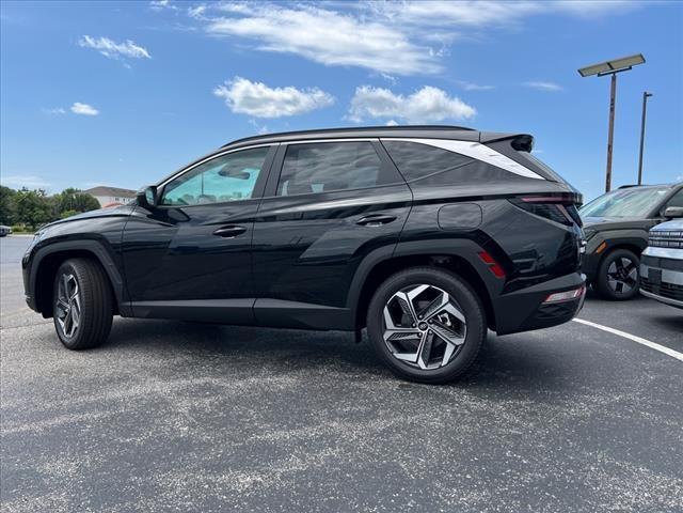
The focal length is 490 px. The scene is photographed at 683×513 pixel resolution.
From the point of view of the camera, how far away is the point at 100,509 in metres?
2.10

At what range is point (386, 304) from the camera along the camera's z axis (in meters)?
3.39

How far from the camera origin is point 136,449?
260 centimetres

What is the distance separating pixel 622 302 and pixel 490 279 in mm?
4676

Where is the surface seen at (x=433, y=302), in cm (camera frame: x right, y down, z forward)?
(62, 31, 332)

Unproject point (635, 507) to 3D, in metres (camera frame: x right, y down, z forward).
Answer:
(1.23, 1.05, 2.06)

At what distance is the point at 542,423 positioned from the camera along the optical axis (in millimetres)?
2840

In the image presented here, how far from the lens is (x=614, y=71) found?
56.6ft

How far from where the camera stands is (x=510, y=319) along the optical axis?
10.6 ft

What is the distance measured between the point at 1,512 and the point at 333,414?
1654 mm

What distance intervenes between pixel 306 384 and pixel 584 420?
176cm

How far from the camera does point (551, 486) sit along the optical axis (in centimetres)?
221

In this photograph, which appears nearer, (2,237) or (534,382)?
(534,382)

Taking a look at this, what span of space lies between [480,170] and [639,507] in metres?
2.07

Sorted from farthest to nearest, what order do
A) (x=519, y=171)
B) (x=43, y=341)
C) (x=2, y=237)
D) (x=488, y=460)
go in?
(x=2, y=237)
(x=43, y=341)
(x=519, y=171)
(x=488, y=460)

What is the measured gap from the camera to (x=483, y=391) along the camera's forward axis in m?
3.32

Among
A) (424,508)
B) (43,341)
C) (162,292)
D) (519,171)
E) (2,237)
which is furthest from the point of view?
(2,237)

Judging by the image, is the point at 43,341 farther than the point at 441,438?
Yes

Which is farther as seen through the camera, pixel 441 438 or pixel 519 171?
pixel 519 171

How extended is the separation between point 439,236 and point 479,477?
1513mm

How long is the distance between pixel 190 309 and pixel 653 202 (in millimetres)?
6627

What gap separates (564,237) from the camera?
126 inches

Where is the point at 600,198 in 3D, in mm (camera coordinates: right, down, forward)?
(4324, -972, 8258)
